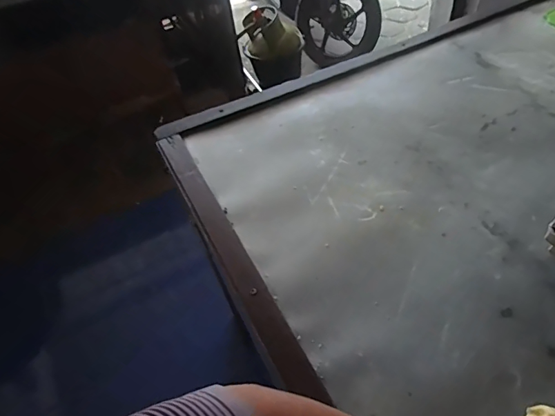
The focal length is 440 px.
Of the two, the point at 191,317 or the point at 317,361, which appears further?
the point at 191,317

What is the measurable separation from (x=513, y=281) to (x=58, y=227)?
6.589 feet

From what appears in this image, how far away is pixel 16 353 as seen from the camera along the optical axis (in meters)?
2.18

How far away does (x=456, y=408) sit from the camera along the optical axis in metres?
0.48

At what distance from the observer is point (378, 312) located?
0.56 meters

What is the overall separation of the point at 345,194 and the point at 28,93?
1502 millimetres

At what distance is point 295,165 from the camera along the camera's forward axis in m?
0.75

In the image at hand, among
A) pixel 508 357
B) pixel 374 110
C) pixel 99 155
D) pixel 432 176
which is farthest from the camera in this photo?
pixel 99 155

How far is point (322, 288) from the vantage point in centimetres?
59.5

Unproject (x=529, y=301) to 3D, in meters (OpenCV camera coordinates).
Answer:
(0.324, 0.120, 0.540)

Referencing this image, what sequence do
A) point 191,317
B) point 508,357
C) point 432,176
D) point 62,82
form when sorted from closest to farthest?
point 508,357 → point 432,176 → point 62,82 → point 191,317

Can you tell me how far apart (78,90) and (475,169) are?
5.588 ft

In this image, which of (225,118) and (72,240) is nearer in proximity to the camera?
(225,118)

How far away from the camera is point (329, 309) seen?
575 millimetres

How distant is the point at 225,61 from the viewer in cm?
206.8

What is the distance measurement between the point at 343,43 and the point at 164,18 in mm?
909

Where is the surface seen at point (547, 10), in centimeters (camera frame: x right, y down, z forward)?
(64.6, -47.4, 98.9)

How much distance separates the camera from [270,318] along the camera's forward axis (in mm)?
571

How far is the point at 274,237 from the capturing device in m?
0.66

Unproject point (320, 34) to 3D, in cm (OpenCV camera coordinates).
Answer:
(23.2, -91.7, 230.3)

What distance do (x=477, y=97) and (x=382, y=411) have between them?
0.62m

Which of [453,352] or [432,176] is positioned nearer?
[453,352]

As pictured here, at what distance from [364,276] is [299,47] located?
1.64m
